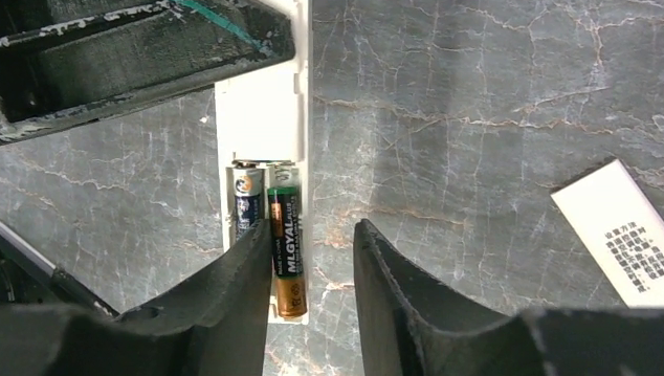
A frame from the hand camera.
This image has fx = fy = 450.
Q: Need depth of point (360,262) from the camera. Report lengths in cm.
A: The camera is 12.3 centimeters from point (360,262).
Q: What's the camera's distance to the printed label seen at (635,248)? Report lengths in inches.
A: Estimated at 7.2 inches.
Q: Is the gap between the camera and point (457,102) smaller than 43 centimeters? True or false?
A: True
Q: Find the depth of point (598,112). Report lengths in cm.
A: That's 18.7 centimeters.
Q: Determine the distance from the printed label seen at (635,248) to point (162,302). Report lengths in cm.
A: It's about 18.3 centimeters.
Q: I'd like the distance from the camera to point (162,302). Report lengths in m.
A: Point (162,302) sits about 0.081 meters away.
